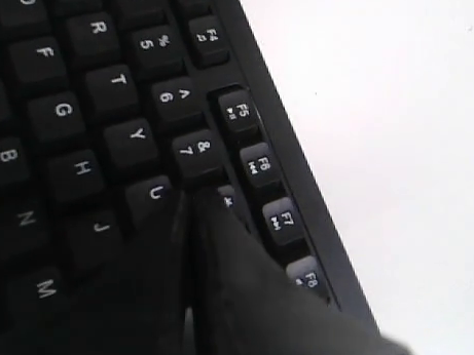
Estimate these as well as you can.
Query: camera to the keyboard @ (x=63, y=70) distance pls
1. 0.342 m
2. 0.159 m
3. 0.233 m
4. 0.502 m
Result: 2
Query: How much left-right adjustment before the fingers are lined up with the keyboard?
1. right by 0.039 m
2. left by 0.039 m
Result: 2
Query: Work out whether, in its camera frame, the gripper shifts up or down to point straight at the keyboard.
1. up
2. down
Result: 1
